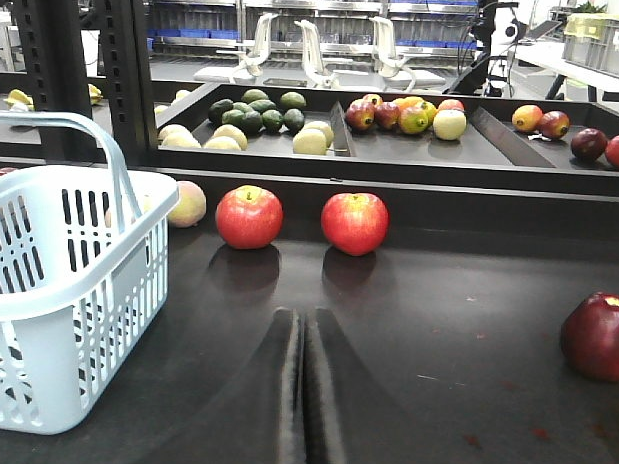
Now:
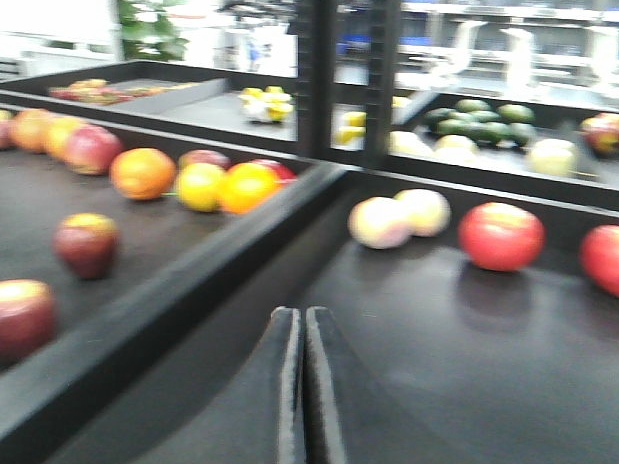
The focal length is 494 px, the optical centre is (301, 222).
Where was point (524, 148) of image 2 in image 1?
[298, 131]
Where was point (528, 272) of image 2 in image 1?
[279, 246]
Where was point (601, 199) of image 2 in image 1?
[344, 171]
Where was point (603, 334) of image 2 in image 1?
[333, 290]
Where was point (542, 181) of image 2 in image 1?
[292, 160]
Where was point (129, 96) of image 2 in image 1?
out of view
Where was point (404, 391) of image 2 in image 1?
[131, 386]
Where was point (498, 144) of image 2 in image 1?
[275, 130]
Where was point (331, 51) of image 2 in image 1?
[65, 45]
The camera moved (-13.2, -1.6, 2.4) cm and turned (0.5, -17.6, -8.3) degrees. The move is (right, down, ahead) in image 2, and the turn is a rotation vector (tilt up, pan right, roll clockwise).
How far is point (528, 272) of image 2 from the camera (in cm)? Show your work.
In image 1: (279, 246)
Lens distortion: small
Without the rotation = (279, 246) rotated by (-0.5, 17.6, 8.3) degrees = (430, 259)
Disparity in x = 430 − 528 = -98 px
Pixels from centre = 430 − 301 = 129 px
Depth = (focal length × move right − pixels from centre × move ahead) / disparity = (494 × (-13.2) − 129 × 2.4) / (-98) = (-6520.8 − 309.6) / (-98) = -6830.4 / (-98) = 69.7 cm
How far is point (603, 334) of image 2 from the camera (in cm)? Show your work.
In image 1: (333, 290)
Lens distortion: small
Without the rotation = (333, 290) rotated by (-0.5, 17.6, 8.3) degrees = (482, 315)
Disparity in x = 482 − 603 = -121 px
Pixels from centre = 482 − 301 = 181 px
Depth = (focal length × move right − pixels from centre × move ahead) / disparity = (494 × (-13.2) − 181 × 2.4) / (-121) = (-6520.8 − 434.4) / (-121) = -6955.2 / (-121) = 57.5 cm
